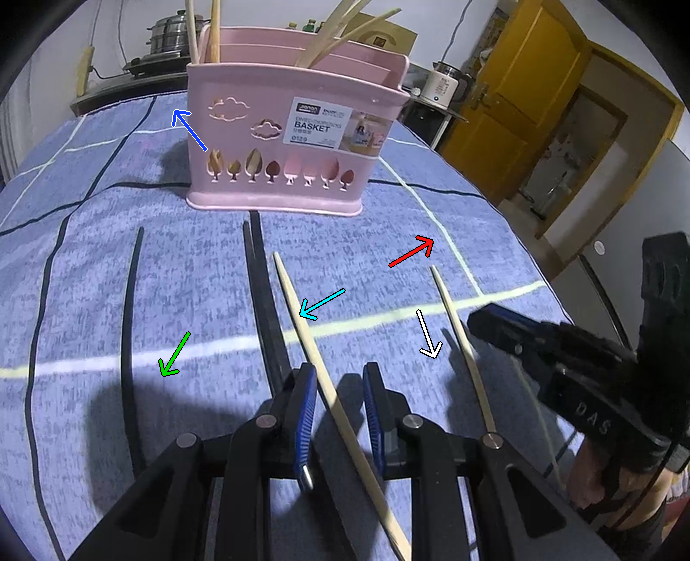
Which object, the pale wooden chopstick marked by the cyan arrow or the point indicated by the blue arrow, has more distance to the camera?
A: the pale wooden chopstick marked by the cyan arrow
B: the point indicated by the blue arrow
B: the point indicated by the blue arrow
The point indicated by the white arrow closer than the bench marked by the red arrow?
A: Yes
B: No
A: Yes
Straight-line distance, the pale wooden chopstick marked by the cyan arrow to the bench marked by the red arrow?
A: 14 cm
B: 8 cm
A: 14 cm
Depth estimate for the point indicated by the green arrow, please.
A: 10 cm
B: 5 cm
A: 10 cm
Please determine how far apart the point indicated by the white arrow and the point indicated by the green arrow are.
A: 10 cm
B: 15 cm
B: 15 cm
